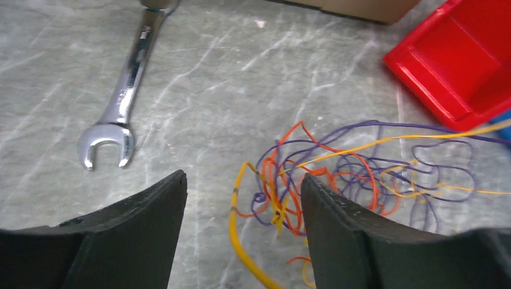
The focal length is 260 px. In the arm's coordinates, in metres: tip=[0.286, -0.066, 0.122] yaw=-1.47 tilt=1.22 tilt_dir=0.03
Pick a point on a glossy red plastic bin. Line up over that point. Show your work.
Glossy red plastic bin: pixel (463, 67)
Spot straight below the gripper: (229, 199)
Error right in the image ≈ 0.303 m
Error up in the image ≈ 0.179 m
Image right, in the arm's axes = (cos(yaw), sin(yaw)) = (cos(-1.47), sin(-1.47)) = (0.101, -0.995)
Image up, in the arm's axes = (-sin(yaw), cos(yaw)) = (0.995, 0.101)
Move = error right · image right + error up · image up = 0.303 · (0.101, -0.995) + 0.179 · (0.995, 0.101) = (0.209, -0.283) m
Target = tip + move = (0.286, -0.066) + (0.209, -0.283) = (0.495, -0.349) m
Length of the move = √(0.209² + (-0.283)²) = 0.352 m
Lined up to begin with (within 0.02 m)? 0.352 ≥ 0.02, so no
